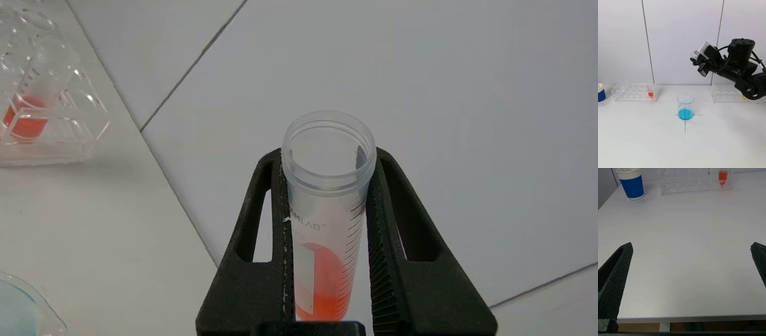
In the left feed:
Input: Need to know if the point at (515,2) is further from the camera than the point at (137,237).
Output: No
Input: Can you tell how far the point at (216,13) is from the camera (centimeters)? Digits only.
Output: 39.7
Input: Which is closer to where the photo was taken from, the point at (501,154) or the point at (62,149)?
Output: point at (501,154)
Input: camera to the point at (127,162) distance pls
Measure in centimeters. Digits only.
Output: 42.1
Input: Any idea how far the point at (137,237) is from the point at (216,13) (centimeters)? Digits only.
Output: 27.2
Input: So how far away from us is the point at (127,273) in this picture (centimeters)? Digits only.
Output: 33.4
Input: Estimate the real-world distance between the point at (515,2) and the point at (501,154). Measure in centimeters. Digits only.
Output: 12.0
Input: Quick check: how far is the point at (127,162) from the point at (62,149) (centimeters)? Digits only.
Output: 8.4
